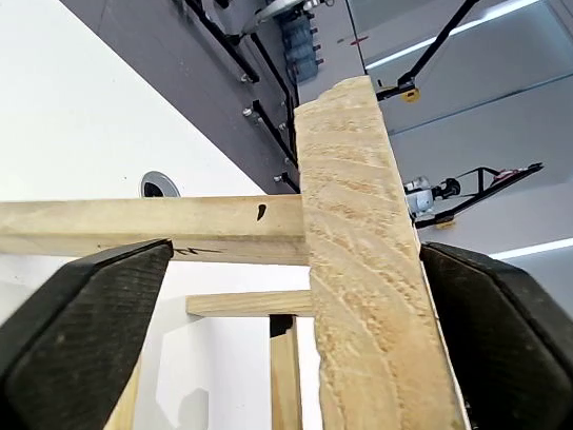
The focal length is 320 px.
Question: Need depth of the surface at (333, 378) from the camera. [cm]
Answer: 7.1 centimetres.

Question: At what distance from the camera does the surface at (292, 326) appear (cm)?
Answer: 26.5 centimetres.

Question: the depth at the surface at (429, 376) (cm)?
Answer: 6.7 centimetres.

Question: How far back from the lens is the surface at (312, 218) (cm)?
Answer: 9.4 centimetres.

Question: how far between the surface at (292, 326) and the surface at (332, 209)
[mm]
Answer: 197 millimetres.

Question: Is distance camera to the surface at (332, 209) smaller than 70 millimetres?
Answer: No.

